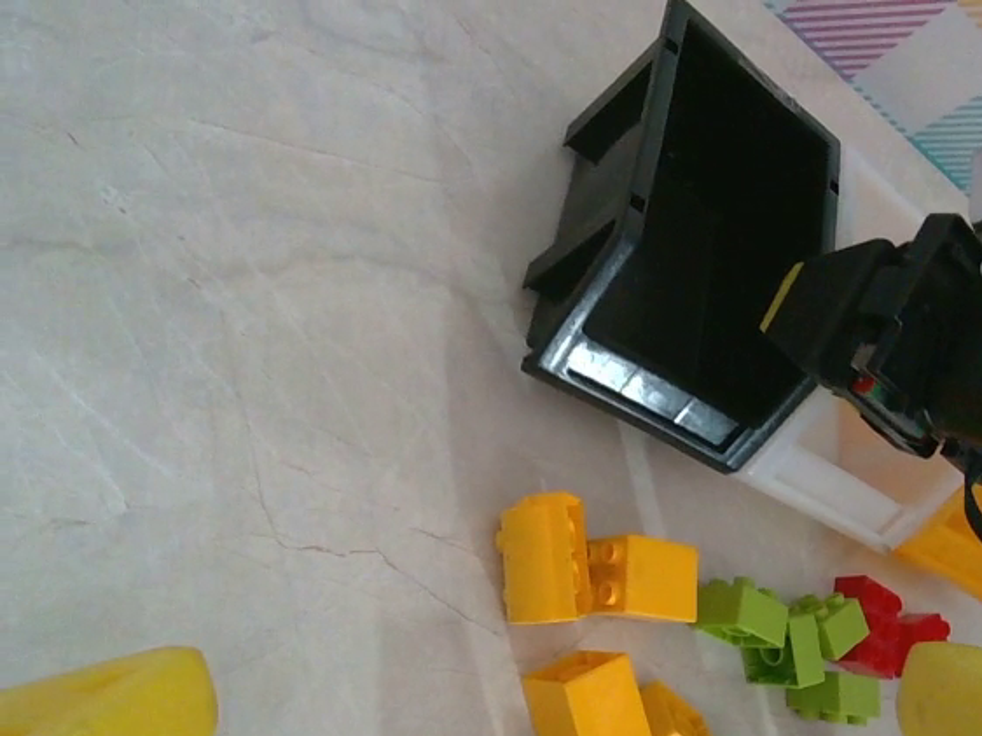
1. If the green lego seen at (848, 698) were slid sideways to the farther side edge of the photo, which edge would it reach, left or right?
left
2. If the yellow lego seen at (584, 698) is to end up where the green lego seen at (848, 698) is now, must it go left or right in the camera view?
right
